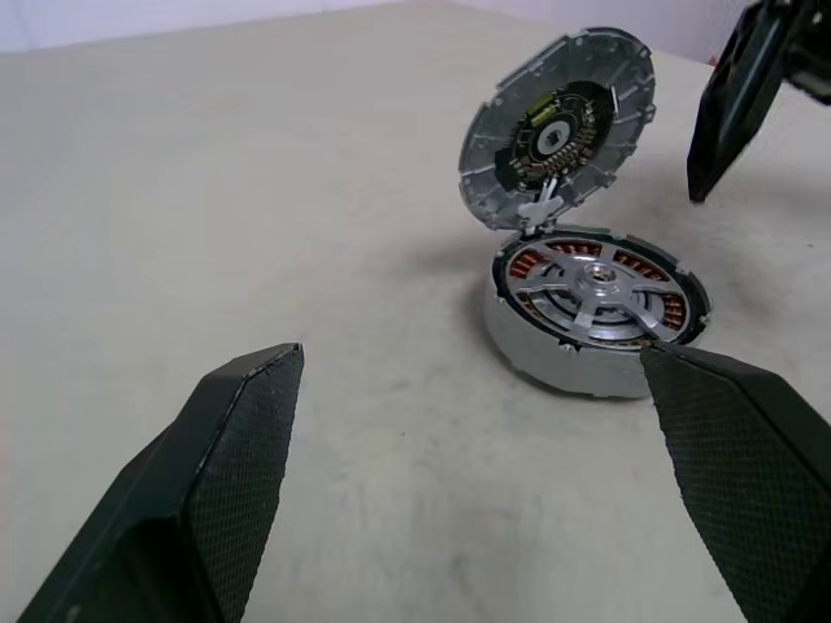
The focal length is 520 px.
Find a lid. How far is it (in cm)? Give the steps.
Location: (555, 133)
Opposite edges: (463, 199), (650, 63)
Size in pixels = √((650 − 463)² + (199 − 63)²) = 231 px
True size ≈ 7.4 cm
Distance = focal length × true size / size in pixels = 520 × 7.4 / 231 = 16.7 cm
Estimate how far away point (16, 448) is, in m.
0.162
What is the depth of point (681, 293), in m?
0.185
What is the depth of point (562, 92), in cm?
16.3
